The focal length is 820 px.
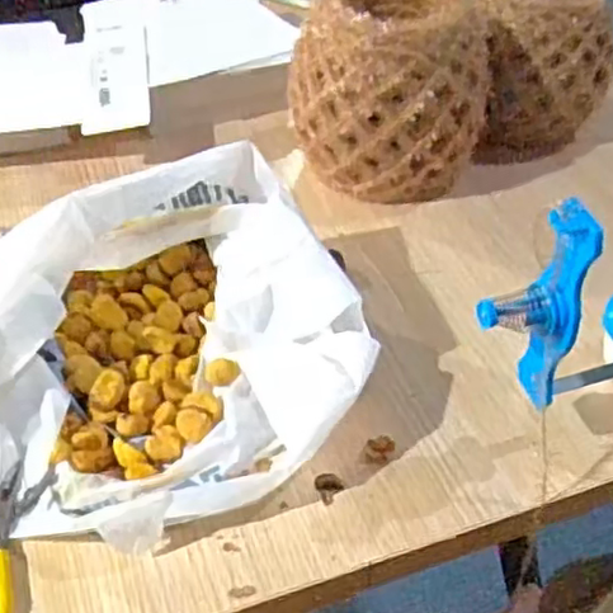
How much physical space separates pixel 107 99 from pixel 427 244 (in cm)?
29.8

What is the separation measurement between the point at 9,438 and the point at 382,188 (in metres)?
0.338

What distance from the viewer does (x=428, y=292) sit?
581 millimetres

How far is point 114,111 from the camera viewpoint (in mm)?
698

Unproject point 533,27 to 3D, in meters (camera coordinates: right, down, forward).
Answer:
(0.179, -0.219, 0.653)

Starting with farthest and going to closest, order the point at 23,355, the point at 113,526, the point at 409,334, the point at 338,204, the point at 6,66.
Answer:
the point at 6,66, the point at 338,204, the point at 409,334, the point at 23,355, the point at 113,526

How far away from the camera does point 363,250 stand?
618mm

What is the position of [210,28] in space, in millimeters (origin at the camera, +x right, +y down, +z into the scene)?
(-88, -255, 779)

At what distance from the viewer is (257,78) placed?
757 mm

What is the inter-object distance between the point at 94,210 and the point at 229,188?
0.319ft

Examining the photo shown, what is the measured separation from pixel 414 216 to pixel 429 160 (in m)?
0.046

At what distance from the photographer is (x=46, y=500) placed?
1.470 feet

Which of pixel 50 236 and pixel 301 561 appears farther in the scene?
pixel 50 236

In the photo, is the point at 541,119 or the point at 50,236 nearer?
the point at 50,236

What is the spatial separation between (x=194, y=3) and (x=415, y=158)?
32.7 centimetres

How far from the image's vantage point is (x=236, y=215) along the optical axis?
0.534m

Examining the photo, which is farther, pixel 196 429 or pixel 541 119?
pixel 541 119

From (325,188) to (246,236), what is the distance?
0.167 meters

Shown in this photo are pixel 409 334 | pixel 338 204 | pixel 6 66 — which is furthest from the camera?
pixel 6 66

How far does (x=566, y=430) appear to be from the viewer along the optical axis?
48.4 centimetres

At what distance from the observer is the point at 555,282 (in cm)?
38.5

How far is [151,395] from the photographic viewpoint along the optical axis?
19.39 inches

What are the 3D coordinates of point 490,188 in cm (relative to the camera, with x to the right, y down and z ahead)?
(15.2, -9.7, 67.8)
